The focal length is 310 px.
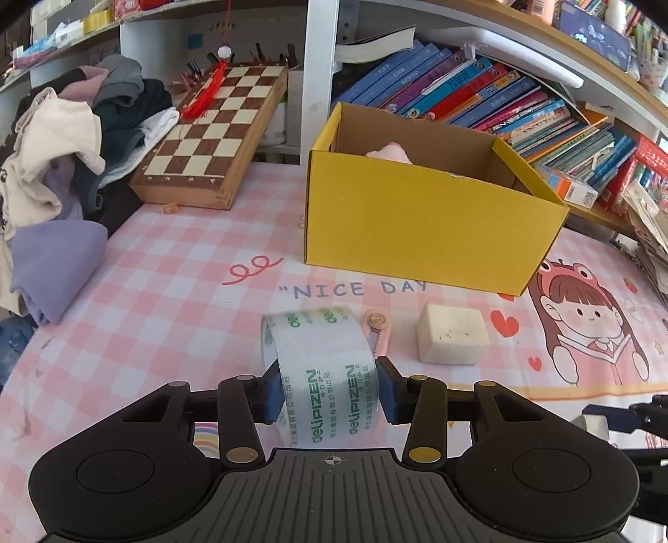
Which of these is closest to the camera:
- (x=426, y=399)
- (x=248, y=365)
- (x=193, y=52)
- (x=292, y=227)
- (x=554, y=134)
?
(x=426, y=399)

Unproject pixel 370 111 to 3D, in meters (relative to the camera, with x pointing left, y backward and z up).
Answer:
(-0.048, -0.375, 0.242)

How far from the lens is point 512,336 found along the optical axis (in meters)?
0.27

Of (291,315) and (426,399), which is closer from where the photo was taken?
(426,399)

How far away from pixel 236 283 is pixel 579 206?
609mm

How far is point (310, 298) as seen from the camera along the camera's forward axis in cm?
27.6

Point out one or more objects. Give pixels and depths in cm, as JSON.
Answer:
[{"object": "yellow cardboard box", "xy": [418, 226], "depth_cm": 25.9}]

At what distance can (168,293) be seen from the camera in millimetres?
263

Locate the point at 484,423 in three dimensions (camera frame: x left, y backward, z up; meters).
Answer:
(-0.041, -0.072, -0.037)

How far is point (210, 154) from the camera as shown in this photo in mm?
340

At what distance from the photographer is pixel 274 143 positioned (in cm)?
52.4

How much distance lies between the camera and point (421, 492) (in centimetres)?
4.8

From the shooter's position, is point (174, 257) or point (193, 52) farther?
point (193, 52)

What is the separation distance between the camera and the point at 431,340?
221mm

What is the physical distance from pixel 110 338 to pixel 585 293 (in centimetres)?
55.2

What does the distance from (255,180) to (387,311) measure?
0.937ft

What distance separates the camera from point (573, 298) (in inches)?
12.46

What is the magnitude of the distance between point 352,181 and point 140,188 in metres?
0.29
